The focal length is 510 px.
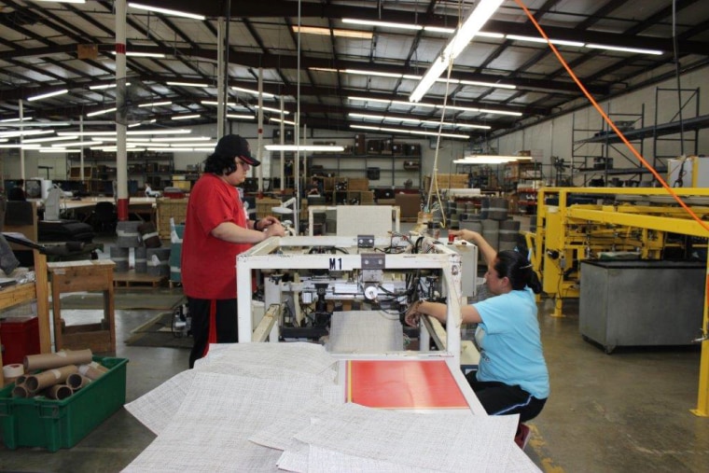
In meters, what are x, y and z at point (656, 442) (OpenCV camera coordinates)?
(1.75, 1.20, 2.95)

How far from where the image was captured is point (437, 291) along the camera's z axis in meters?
2.29

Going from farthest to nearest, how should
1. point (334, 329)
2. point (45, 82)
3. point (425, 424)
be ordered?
point (45, 82) > point (334, 329) > point (425, 424)

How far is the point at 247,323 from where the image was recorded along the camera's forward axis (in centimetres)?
178

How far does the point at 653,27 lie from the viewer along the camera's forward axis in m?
8.14

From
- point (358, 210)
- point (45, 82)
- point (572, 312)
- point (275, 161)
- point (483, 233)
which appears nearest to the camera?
point (358, 210)

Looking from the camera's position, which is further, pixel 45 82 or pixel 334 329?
pixel 45 82

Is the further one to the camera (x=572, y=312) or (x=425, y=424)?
(x=572, y=312)

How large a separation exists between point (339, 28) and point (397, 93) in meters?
5.64

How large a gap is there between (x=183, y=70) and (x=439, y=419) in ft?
49.7

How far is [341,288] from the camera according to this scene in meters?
2.30

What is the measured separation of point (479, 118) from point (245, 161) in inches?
676

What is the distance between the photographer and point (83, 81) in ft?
46.8

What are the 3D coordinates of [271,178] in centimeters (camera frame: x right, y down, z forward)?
(-257, -178, 1562)

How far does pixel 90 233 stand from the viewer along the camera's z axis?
28.2 feet

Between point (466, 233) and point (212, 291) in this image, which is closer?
point (212, 291)

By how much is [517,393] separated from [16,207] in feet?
18.5

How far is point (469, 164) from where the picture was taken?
848 inches

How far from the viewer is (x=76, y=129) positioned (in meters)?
19.5

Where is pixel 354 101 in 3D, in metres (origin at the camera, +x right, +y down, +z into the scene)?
(-0.02, -4.76, 17.88)

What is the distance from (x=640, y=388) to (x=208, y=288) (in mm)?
3244

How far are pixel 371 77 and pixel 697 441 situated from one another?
11.7 meters

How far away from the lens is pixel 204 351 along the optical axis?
2512mm
